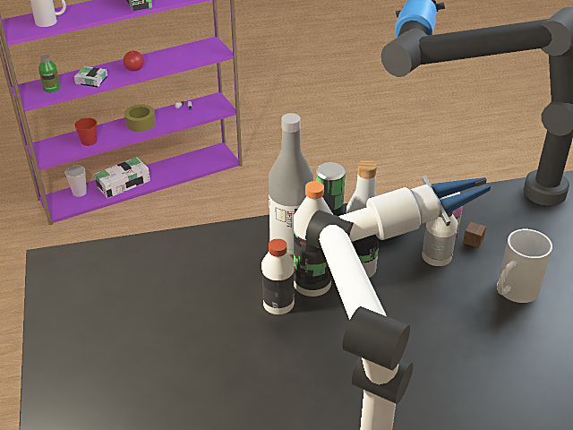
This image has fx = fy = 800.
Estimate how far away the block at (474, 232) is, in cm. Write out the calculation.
Actual size ≈ 4.2 cm
Endpoints: (470, 245), (478, 224)
Size in pixels = sqrt((478 - 470)^2 + (245 - 224)^2) = 22 px
Depth = focal length * actual size / size in pixels = 800 * 4.2 / 22 = 152.7 cm
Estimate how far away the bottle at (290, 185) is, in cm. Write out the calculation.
Actual size ≈ 6.2 cm
Endpoints: (269, 180), (305, 189)
Size in pixels = sqrt((305 - 269)^2 + (189 - 180)^2) = 37 px
Depth = focal length * actual size / size in pixels = 800 * 6.2 / 37 = 134.1 cm
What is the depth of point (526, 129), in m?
3.334
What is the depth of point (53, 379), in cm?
125.6
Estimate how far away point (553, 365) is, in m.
1.274
